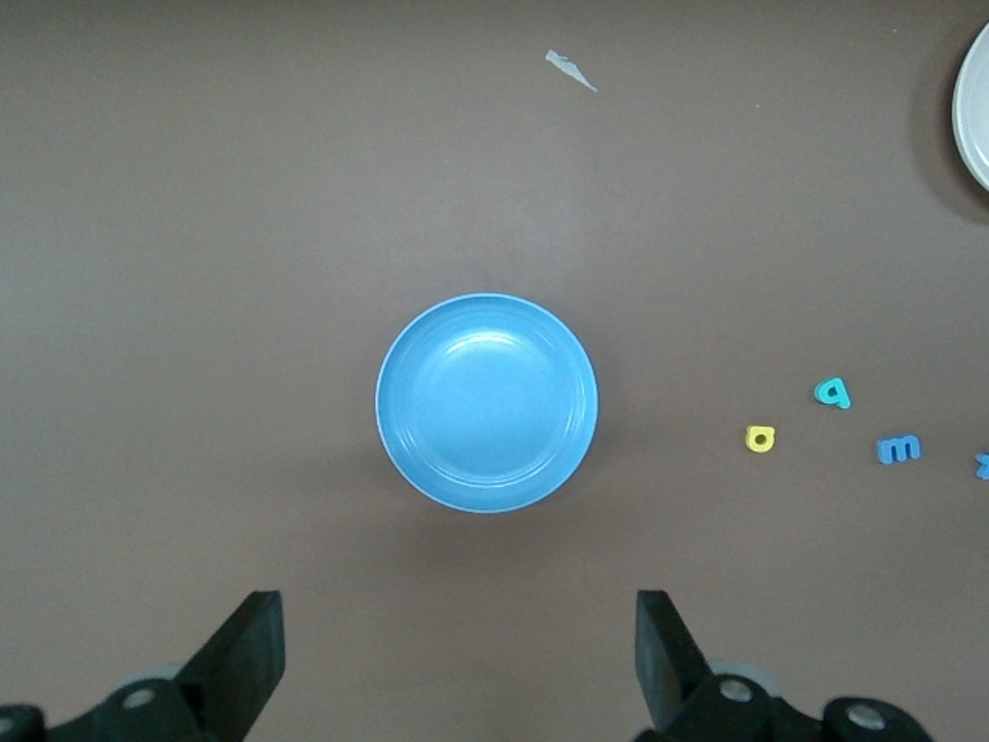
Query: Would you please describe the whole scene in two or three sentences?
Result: The view looks down on a plain, mostly empty surface with a round plate in the middle and part of another plate at the upper right edge. Several small letter-shaped pieces are scattered on the right, and a torn scrap lies near the top. Two dark gripper fingers reach in from the bottom corners.
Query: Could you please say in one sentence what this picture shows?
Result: A plate lies on a plain brownish-grey surface between the fingers of a gripper, with a few small letter shapes off to the right.
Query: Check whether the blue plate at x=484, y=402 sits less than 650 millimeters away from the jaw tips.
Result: Yes.
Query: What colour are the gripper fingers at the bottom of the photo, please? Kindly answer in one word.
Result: Black
